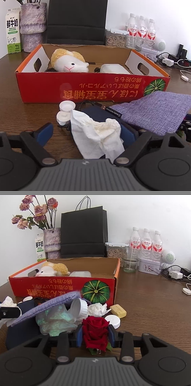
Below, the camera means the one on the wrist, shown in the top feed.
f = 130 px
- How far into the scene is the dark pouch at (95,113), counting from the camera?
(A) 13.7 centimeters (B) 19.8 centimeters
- (B) 19.8 centimeters
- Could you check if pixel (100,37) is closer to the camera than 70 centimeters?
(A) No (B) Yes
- (B) Yes
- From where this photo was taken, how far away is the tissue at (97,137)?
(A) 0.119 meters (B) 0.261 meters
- (A) 0.119 meters
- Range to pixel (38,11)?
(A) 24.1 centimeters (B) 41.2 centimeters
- (B) 41.2 centimeters
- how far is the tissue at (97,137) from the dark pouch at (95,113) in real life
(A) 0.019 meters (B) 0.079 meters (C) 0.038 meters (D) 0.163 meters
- (B) 0.079 meters
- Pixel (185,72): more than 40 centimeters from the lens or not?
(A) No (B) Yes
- (B) Yes
